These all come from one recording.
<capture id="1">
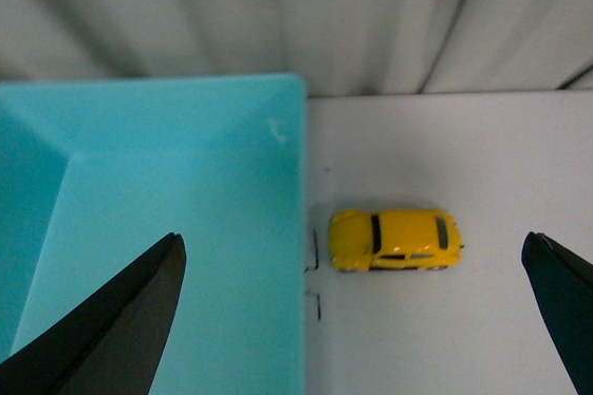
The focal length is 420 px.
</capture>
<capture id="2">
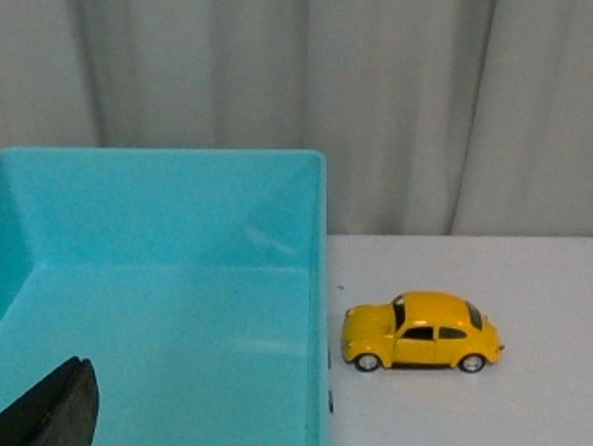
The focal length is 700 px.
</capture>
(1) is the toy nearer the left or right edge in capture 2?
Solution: right
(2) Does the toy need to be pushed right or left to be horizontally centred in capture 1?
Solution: left
